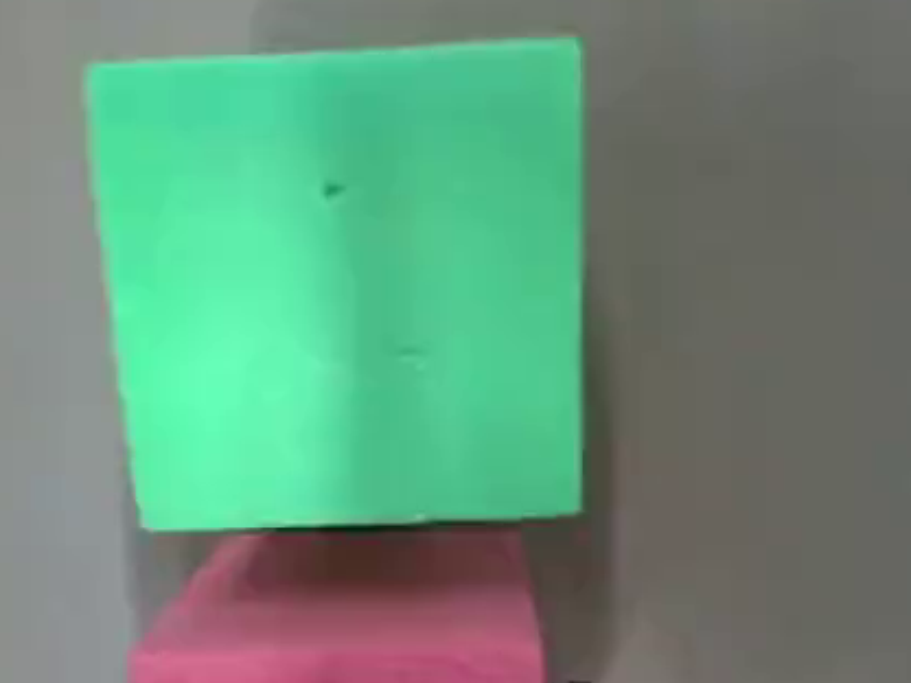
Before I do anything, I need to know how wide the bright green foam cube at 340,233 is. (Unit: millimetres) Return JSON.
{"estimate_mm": 60}
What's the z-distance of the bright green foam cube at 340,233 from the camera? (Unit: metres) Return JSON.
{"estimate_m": 0.107}
